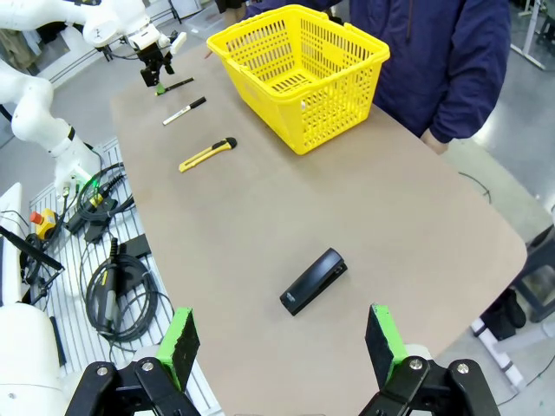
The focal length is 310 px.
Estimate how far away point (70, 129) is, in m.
0.832
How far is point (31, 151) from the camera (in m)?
2.693
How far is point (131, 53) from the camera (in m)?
3.202
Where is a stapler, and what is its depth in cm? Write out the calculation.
Location: (314, 279)
Edge pixels: (284, 307), (341, 256)
Size in the image = √((341 − 284)² + (307 − 256)²) = 76 px
Physical size ≈ 11.5 cm
Depth = focal length × physical size / size in the image = 310 × 11.5 / 76 = 46.9 cm
